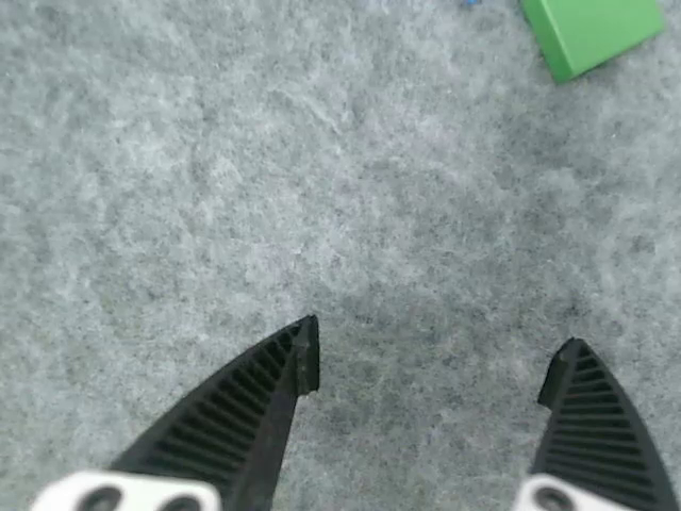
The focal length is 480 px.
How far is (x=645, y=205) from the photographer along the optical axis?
0.15m

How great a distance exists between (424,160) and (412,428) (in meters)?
0.08

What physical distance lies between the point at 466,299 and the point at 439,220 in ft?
0.08

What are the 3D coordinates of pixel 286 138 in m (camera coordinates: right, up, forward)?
(-0.018, 0.033, 0.134)

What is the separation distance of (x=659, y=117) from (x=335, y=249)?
110 millimetres

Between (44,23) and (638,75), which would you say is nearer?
(44,23)

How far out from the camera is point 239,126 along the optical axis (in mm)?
132

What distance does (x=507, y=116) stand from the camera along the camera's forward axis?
0.472 ft

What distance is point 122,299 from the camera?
5.11 inches

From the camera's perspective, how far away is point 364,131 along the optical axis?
0.451 feet

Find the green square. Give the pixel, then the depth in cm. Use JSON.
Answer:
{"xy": [591, 32], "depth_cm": 13.6}

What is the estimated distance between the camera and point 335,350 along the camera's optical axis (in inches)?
5.47

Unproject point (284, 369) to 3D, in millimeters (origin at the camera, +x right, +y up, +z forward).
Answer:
(-15, -25, 107)

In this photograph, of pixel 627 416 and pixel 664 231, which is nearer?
pixel 627 416

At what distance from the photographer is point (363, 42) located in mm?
136

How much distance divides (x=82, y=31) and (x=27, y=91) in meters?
0.02

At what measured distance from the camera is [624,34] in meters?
0.14
